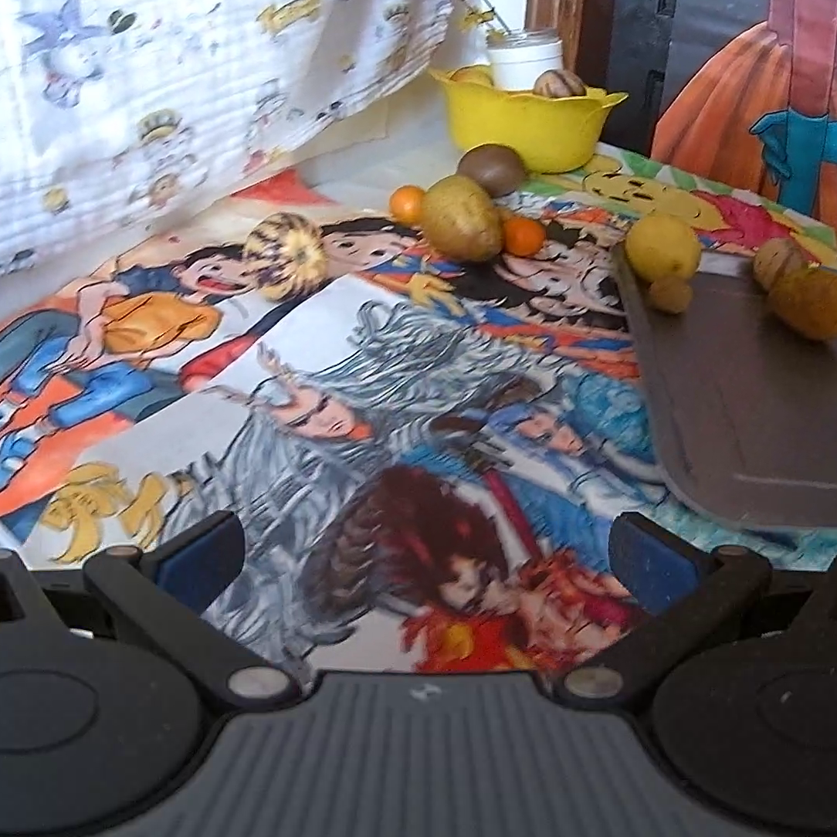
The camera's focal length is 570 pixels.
Q1. Relative to the beige striped round fruit at (282, 247), which way is the white jar at (522, 55) in the photo: right or left?
A1. right

Q2. Is the beige striped round fruit at (282, 247) narrow enough for fingers limited to a 6.1 cm opening? True or false?
A2. true

Q3. The beige striped round fruit at (282, 247) is the destination. Which way should the yellow-brown round fruit at (462, 226) be pushed: left or right?
A3. left

Q4. State which way the yellow scalloped plastic bowl at (557, 136) must move sideways for it to be horizontally centred in the photo.
A4. left

